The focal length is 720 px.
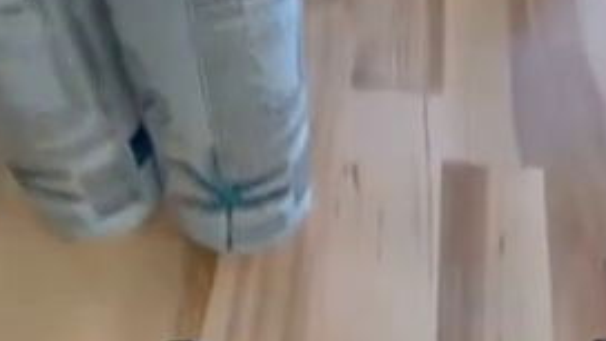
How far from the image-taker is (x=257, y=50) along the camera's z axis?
20.6 cm

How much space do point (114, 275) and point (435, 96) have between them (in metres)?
0.164

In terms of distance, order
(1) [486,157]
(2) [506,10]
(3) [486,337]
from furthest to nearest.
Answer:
(2) [506,10] → (1) [486,157] → (3) [486,337]

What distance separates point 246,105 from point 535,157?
15.4 cm

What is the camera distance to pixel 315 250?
0.956 ft

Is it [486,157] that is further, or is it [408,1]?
[408,1]

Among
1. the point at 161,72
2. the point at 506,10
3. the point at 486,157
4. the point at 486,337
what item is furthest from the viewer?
the point at 506,10

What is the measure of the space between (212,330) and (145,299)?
0.100ft

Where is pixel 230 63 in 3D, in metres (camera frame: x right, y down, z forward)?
(-0.020, -0.029, 0.205)

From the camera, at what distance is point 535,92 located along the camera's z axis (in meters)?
0.340

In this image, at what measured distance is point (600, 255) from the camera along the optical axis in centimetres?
28.4

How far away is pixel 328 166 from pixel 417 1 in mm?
117

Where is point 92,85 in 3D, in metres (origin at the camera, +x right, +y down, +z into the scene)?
(-0.066, -0.026, 0.236)

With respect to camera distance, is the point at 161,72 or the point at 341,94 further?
the point at 341,94

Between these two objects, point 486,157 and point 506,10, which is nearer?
point 486,157

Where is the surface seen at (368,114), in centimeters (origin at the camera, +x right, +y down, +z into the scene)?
(3.0, -2.5, 33.5)

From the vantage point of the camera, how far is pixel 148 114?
22.7 cm

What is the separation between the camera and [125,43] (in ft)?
0.671

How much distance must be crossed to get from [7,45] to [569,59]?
254 millimetres

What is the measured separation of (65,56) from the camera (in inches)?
8.84

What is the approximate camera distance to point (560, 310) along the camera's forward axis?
0.270 metres

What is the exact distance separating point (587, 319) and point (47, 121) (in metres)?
0.205

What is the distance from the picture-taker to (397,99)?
0.341 metres
